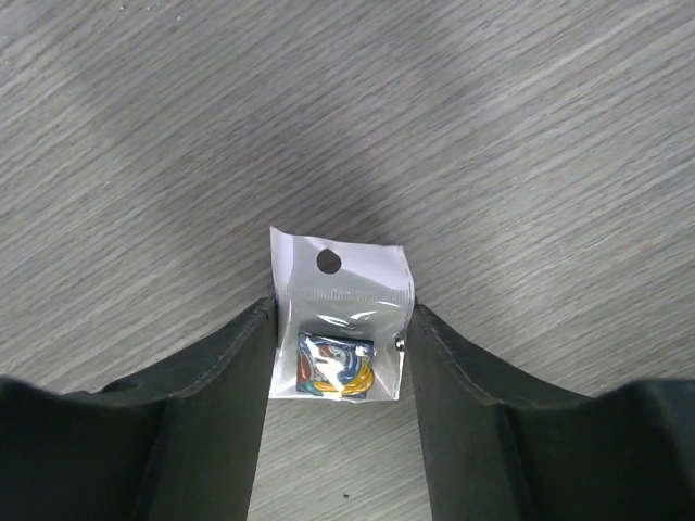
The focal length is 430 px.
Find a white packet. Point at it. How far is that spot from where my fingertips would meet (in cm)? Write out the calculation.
Where the fingertips would meet: at (341, 311), depth ~ 14.9 cm
White packet: at (343, 293), depth ~ 13.6 cm
Forward = object depth - fingertip depth = 13.6 - 14.9 = -1.3 cm
Right of the fingertips ~ 0.1 cm
Down from the fingertips ~ -0.7 cm
Straight-line distance = sqrt(forward**2 + right**2 + down**2) = sqrt((-1.3)**2 + 0.1**2 + (-0.7)**2) = 1.5 cm
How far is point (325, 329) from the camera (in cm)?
14.1
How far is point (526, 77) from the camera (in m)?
0.135
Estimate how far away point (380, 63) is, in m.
0.135
